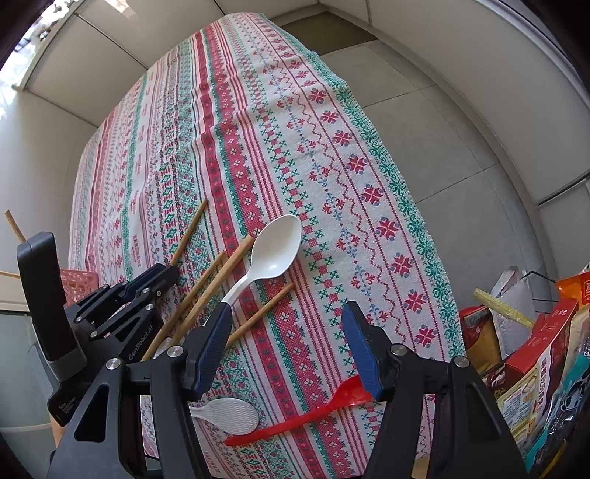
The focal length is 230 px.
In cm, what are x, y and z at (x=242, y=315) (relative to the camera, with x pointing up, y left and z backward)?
(-5.7, 3.9, -18.4)

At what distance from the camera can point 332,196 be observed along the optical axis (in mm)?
172

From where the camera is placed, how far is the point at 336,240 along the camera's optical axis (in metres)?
0.168

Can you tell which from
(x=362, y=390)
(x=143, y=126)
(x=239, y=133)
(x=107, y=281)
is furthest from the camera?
(x=143, y=126)

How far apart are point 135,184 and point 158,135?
80 mm

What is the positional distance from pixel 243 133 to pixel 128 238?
0.652 ft

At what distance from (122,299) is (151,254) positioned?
0.243 feet

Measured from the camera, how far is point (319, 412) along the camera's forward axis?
0.149 meters

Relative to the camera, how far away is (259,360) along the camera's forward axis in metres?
0.175

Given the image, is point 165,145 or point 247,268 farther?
point 165,145

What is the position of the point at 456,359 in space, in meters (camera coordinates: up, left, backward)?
(-0.041, -0.063, -0.059)

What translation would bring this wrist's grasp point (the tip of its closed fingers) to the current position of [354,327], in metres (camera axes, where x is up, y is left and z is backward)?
(0.001, -0.029, 0.035)

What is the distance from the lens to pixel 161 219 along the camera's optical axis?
229 mm

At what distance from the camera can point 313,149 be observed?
18.0cm

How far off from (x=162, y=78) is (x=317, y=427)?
0.598m

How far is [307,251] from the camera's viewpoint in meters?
0.173

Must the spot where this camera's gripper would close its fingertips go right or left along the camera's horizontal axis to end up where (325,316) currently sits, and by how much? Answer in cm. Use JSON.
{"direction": "right", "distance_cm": 2.7}

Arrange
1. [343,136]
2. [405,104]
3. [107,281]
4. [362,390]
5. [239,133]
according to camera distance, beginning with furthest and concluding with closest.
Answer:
[405,104] > [107,281] > [239,133] > [343,136] > [362,390]

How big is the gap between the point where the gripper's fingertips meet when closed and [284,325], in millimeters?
49

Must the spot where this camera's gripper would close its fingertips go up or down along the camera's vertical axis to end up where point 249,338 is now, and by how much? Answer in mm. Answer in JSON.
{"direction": "down", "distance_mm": 39}

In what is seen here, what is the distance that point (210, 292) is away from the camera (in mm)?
186

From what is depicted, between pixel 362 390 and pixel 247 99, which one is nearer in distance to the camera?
pixel 362 390

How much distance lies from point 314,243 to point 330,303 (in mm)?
47

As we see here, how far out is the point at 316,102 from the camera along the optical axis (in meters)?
0.183

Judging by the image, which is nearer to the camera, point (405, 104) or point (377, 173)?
point (377, 173)

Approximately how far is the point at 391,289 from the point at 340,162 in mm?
107

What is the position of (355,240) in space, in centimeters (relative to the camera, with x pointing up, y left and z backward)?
(0.6, -5.0, -16.4)
